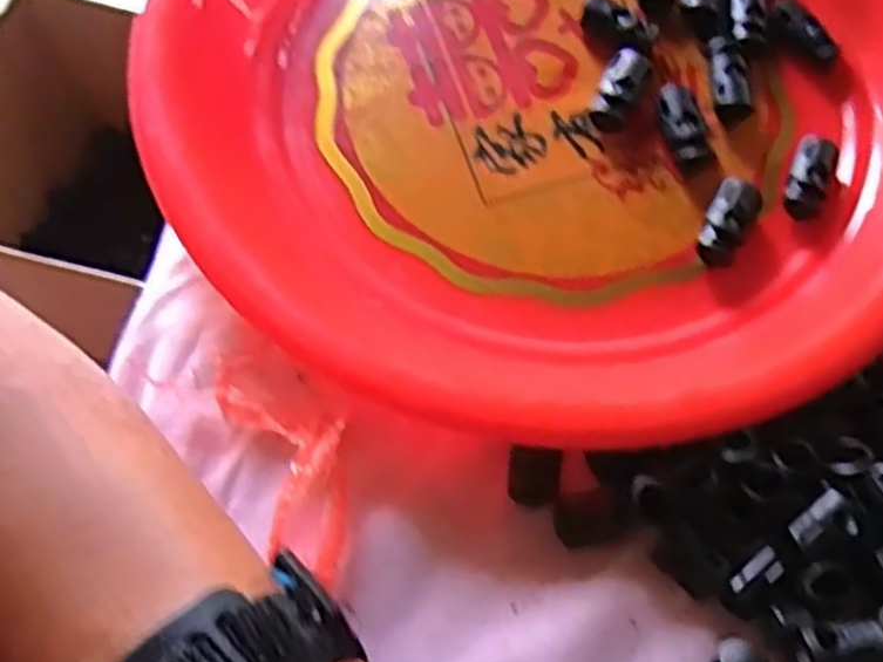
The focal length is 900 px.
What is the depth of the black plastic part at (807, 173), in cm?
29.2
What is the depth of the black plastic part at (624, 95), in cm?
29.6
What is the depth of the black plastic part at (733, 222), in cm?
28.3
